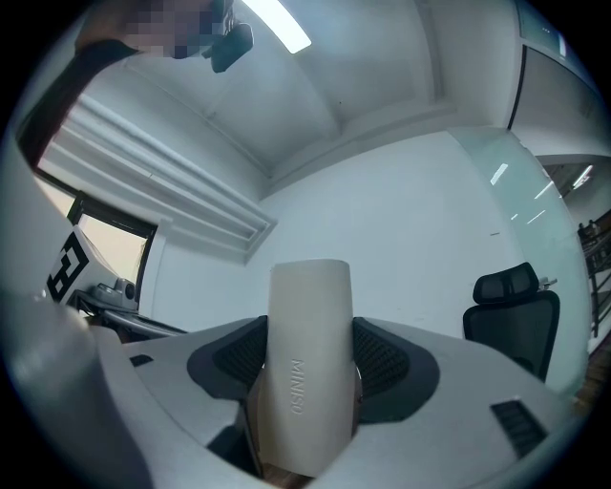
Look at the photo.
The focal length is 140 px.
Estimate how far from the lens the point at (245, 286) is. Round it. Maybe 65 inches.
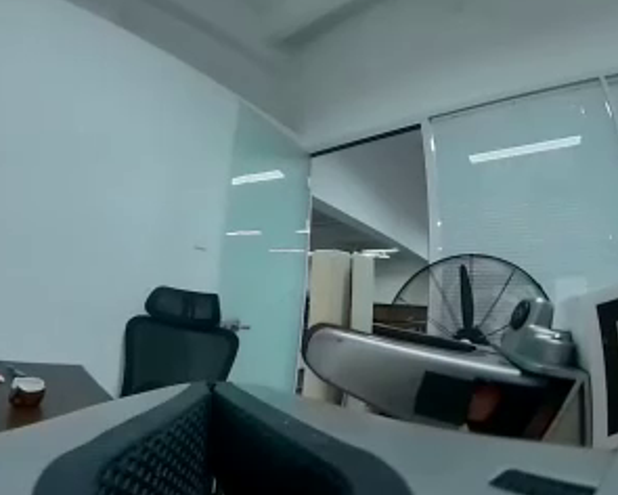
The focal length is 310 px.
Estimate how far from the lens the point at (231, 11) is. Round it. Maybe 91 inches.
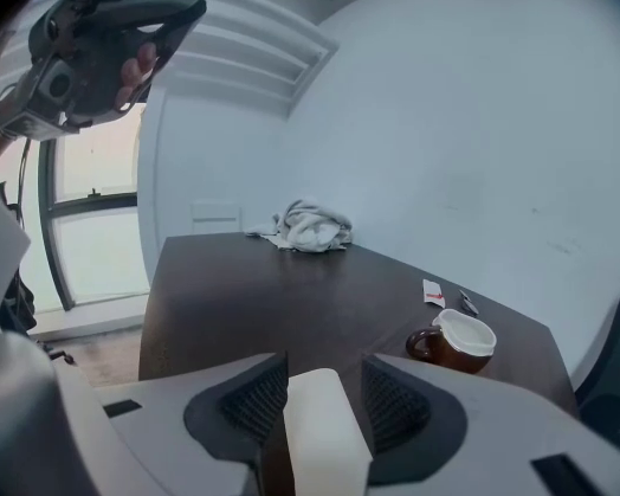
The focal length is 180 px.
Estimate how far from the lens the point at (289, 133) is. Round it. Maybe 54 inches.
